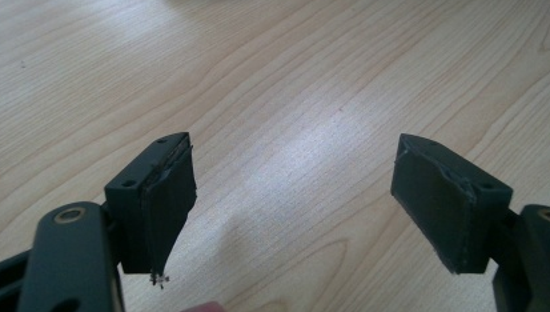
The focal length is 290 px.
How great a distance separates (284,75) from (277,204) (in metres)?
0.08

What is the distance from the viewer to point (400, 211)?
143mm

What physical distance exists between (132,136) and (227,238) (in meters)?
0.08

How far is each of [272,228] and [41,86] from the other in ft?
0.54

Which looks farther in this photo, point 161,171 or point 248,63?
point 248,63

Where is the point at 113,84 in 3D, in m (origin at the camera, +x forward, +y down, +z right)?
(0.176, -0.044, -0.099)

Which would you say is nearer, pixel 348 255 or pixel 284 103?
pixel 348 255

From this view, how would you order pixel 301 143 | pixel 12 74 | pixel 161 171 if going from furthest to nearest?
1. pixel 12 74
2. pixel 301 143
3. pixel 161 171

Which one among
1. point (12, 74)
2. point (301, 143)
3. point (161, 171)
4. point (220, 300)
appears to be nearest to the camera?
point (161, 171)

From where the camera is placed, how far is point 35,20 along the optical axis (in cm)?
19.9

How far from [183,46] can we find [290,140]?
0.10m

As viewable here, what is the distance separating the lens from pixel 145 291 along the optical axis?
0.424 ft

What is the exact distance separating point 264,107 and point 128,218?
10.9 centimetres

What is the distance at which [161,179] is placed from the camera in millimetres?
83

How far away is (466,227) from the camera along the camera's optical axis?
73 mm

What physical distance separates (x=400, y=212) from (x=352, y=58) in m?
0.10

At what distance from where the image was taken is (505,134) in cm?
15.9

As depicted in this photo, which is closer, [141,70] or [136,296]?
[136,296]

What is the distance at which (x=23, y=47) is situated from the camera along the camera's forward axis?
189 mm

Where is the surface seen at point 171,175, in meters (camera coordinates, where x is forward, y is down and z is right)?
(0.089, 0.006, -0.032)

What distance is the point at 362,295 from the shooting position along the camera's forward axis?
12.8 centimetres

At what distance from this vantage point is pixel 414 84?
174 mm

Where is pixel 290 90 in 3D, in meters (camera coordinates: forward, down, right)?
(0.173, -0.039, 0.009)
